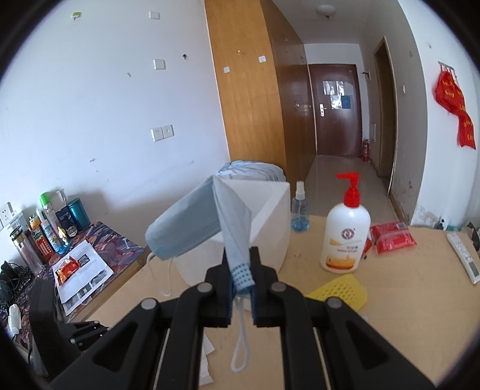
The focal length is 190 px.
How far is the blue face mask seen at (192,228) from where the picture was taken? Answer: Around 5.4 inches
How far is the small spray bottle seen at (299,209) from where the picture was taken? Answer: Around 16.6 inches
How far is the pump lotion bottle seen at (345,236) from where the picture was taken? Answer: Around 10.3 inches
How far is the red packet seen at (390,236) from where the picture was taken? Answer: Around 12.0 inches
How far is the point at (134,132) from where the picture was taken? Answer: Around 35.7 inches
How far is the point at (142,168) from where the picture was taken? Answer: Around 39.8 inches
